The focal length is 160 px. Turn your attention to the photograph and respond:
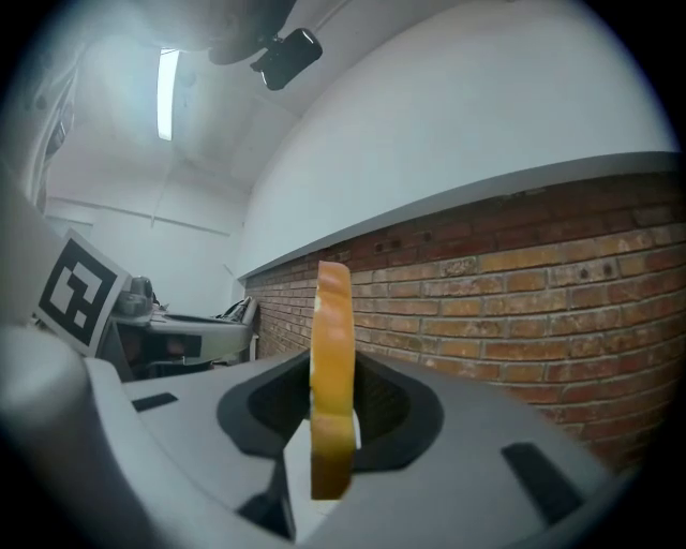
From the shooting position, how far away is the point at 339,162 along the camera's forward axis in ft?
2.235

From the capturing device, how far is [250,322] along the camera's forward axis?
143.7 centimetres

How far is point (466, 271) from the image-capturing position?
0.394 meters

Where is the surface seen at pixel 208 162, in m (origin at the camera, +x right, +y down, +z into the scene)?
(-2.003, -1.721, 1.797)

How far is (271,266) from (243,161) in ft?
6.313

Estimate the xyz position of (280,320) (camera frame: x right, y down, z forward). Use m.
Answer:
(-0.446, 0.355, 1.180)

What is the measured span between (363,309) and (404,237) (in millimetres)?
321

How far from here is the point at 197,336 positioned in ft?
0.348

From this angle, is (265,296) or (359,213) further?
(265,296)

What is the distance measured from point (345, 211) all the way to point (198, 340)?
59.1 centimetres

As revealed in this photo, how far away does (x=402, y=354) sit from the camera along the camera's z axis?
493 mm

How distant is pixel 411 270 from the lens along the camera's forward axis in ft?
1.725

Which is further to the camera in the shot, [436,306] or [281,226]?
[281,226]

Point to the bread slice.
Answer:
(331, 375)

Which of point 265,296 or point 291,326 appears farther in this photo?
point 265,296

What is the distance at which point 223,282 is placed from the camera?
2071 millimetres

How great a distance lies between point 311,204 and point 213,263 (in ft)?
6.741

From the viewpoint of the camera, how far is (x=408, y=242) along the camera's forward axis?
544 mm
